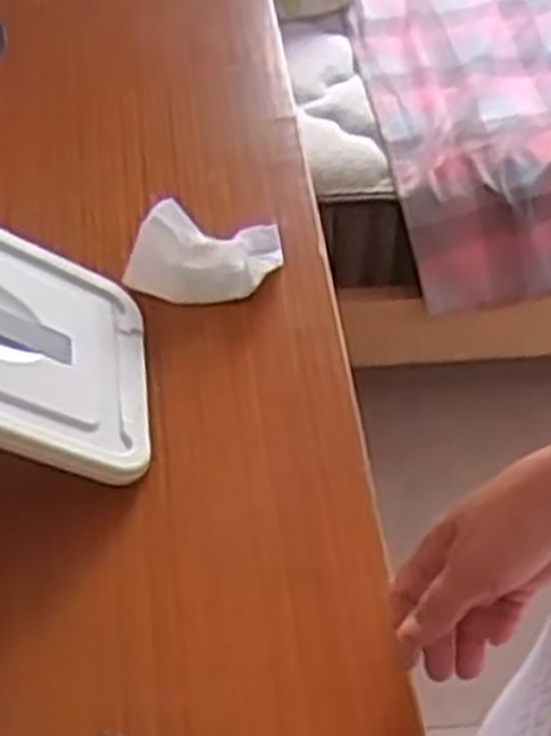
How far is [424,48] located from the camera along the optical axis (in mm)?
1566

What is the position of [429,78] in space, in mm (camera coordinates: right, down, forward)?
(207, -381, 1522)

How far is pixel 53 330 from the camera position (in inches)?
27.83

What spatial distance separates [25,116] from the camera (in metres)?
0.984

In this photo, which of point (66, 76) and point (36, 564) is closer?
point (36, 564)

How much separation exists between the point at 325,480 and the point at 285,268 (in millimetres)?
191

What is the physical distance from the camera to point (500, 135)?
4.653 ft

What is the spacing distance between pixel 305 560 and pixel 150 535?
3.93 inches

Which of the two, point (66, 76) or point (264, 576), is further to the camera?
point (66, 76)

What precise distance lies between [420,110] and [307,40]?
209 millimetres

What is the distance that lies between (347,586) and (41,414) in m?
0.218

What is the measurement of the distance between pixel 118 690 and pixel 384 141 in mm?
959

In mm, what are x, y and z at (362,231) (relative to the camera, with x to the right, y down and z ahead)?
(110, -169, 1413)

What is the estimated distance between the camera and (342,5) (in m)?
1.625

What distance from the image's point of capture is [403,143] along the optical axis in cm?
141.8

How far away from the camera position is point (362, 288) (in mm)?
1431

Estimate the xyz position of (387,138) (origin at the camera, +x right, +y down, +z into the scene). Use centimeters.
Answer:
(14.1, -28.3, 141.6)

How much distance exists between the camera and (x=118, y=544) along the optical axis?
0.660 m

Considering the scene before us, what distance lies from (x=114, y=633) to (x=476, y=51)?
1178 millimetres

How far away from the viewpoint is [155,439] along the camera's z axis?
2.330ft
